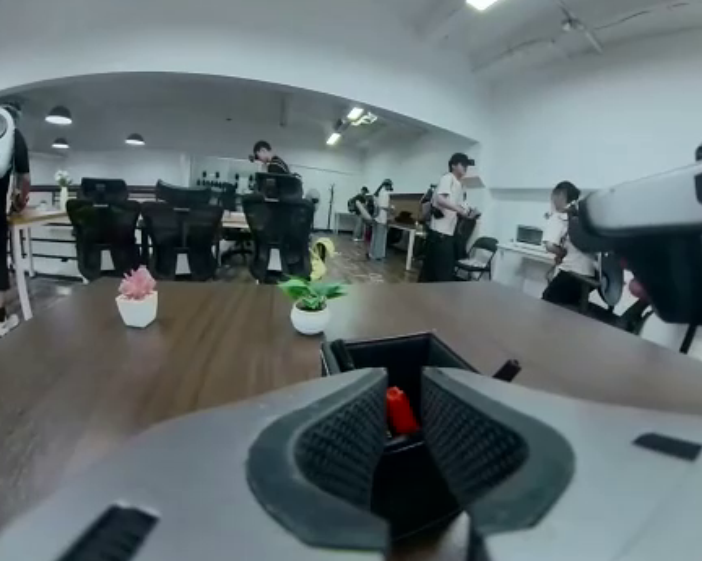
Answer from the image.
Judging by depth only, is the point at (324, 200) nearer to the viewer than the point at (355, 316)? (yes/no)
No
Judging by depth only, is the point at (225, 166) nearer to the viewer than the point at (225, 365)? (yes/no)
No
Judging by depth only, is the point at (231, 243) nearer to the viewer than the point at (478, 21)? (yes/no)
No
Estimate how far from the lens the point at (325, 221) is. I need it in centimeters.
Approx. 507 centimetres
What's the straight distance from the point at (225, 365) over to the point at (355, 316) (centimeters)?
Approx. 25 centimetres
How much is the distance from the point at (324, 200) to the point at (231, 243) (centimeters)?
Approx. 201 centimetres
